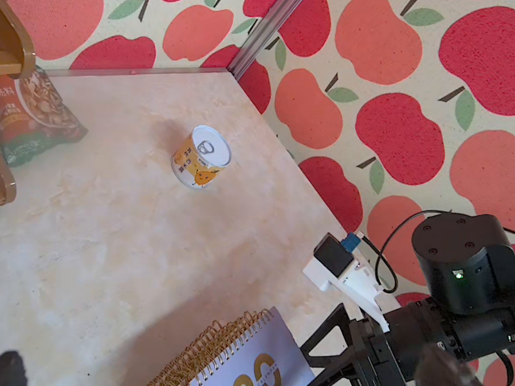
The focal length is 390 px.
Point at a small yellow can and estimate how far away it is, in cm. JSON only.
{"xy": [200, 157], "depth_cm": 56.4}
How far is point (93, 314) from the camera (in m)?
0.399
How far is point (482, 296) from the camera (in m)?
0.290
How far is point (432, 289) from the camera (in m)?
0.311
